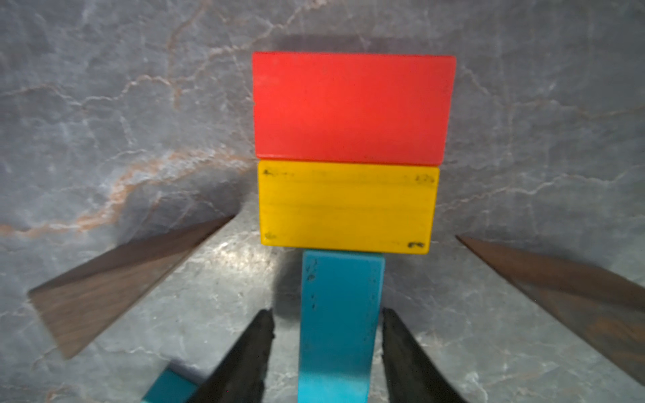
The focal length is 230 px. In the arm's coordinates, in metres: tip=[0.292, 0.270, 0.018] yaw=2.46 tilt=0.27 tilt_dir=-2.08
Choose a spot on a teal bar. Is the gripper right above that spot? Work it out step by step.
Teal bar: pixel (340, 314)
Where the gripper would land: (323, 326)
Gap right in the picture ≈ 0.007 m
Gap up in the picture ≈ 0.012 m
Picture right, in the arm's axes = (cos(yaw), sin(yaw)) = (cos(2.46), sin(2.46)) = (-0.777, 0.630)
Picture up, in the arm's axes = (-sin(yaw), cos(yaw)) = (-0.630, -0.777)
Move = gap right · picture right + gap up · picture up = 0.007 · (-0.777, 0.630) + 0.012 · (-0.630, -0.777) = (-0.013, -0.005) m
New position = tip + move = (0.292, 0.270) + (-0.013, -0.005) = (0.279, 0.265) m
Distance to move = √((-0.013)² + (-0.005)²) = 0.014 m
Lined up (within 0.02 m)? 0.014 < 0.02, so yes
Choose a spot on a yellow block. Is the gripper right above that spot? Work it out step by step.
Yellow block: pixel (347, 206)
Where the gripper would land: (323, 326)
Gap right in the picture ≈ 0.008 m
Gap up in the picture ≈ 0.050 m
Picture right, in the arm's axes = (cos(yaw), sin(yaw)) = (cos(2.46), sin(2.46)) = (-0.777, 0.630)
Picture up, in the arm's axes = (-sin(yaw), cos(yaw)) = (-0.630, -0.777)
Move = gap right · picture right + gap up · picture up = 0.008 · (-0.777, 0.630) + 0.050 · (-0.630, -0.777) = (-0.038, -0.034) m
New position = tip + move = (0.292, 0.270) + (-0.038, -0.034) = (0.254, 0.236) m
Distance to move = √((-0.038)² + (-0.034)²) = 0.051 m
Lined up (within 0.02 m)? 0.051 ≥ 0.02, so no
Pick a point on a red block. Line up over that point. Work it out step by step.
Red block: pixel (352, 108)
Where the gripper would land: (323, 326)
Gap right in the picture ≈ 0.009 m
Gap up in the picture ≈ 0.079 m
Picture right, in the arm's axes = (cos(yaw), sin(yaw)) = (cos(2.46), sin(2.46)) = (-0.777, 0.630)
Picture up, in the arm's axes = (-sin(yaw), cos(yaw)) = (-0.630, -0.777)
Move = gap right · picture right + gap up · picture up = 0.009 · (-0.777, 0.630) + 0.079 · (-0.630, -0.777) = (-0.057, -0.056) m
New position = tip + move = (0.292, 0.270) + (-0.057, -0.056) = (0.235, 0.214) m
Distance to move = √((-0.057)² + (-0.056)²) = 0.080 m
Already lined up (within 0.02 m)? 0.080 ≥ 0.02, so no
